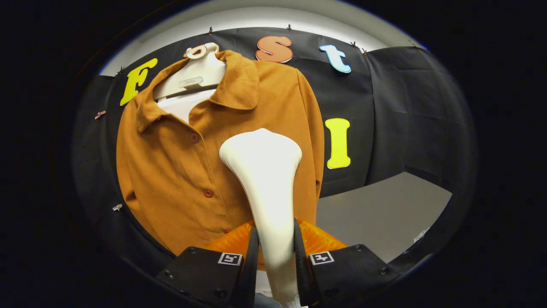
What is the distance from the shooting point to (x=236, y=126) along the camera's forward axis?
0.640 feet

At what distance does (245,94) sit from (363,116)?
881mm

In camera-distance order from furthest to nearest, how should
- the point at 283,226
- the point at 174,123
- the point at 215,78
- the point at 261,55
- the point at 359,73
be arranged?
the point at 359,73 > the point at 261,55 > the point at 215,78 > the point at 174,123 > the point at 283,226

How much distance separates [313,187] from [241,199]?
12.4 centimetres

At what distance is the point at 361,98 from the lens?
2.367 ft

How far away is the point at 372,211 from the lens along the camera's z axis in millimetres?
283

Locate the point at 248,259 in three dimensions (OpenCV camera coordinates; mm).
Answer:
(-18, 75, 68)

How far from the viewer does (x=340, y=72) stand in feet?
2.082

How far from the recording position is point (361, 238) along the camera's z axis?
0.675 ft

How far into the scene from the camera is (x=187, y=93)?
0.583 feet

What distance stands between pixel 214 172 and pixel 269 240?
0.141 meters

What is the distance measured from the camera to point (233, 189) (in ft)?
0.675

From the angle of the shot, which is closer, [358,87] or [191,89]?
[191,89]

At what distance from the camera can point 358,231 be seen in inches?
9.04

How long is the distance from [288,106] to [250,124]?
71 millimetres

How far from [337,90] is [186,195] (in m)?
0.880

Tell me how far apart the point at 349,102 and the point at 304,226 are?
2.869 feet

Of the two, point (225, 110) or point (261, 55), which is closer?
point (225, 110)

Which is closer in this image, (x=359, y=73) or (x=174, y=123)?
(x=174, y=123)

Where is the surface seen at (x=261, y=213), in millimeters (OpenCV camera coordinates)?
(-14, 54, 115)

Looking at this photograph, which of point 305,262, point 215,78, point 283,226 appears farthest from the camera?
point 215,78

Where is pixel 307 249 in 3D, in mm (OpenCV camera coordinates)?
(22, 74, 80)

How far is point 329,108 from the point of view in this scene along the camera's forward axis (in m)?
0.694
